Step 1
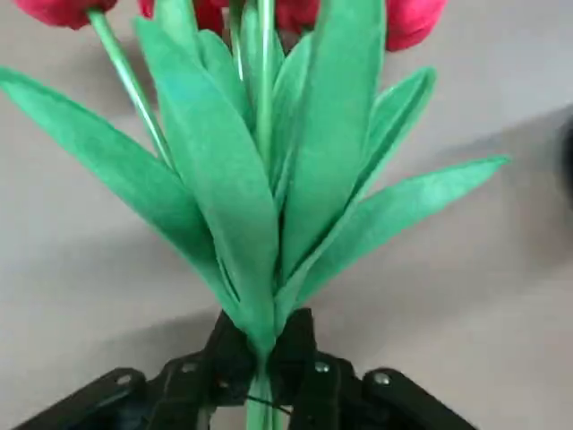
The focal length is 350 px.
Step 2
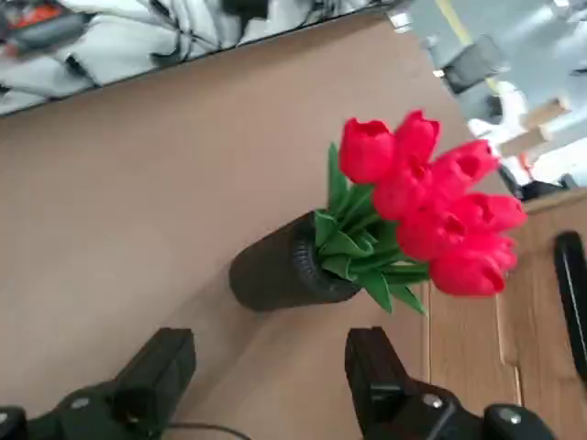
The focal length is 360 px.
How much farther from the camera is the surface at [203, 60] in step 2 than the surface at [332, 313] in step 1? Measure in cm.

34.6 cm

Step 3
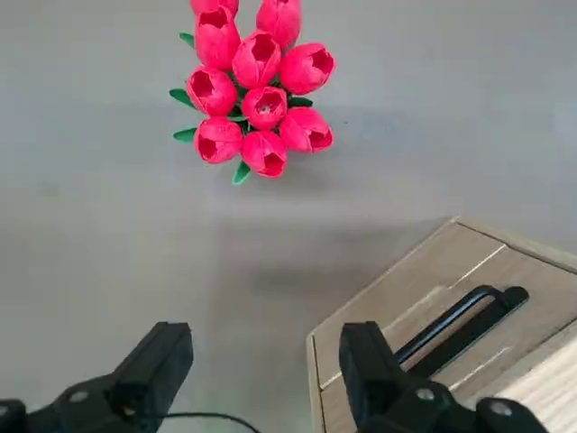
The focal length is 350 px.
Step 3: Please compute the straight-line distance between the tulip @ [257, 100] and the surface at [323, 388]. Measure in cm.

~38.5 cm

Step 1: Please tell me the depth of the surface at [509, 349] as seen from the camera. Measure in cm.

~22.7 cm

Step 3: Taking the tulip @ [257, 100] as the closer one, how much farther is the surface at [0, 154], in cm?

~33.2 cm

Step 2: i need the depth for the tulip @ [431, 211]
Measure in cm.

~22.4 cm

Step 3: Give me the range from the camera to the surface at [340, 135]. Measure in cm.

~56.5 cm

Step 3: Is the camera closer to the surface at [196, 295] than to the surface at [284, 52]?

No

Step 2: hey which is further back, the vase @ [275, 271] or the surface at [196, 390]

The surface at [196, 390]

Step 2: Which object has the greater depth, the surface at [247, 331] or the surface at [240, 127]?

The surface at [240, 127]

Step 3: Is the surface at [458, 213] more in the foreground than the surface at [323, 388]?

No

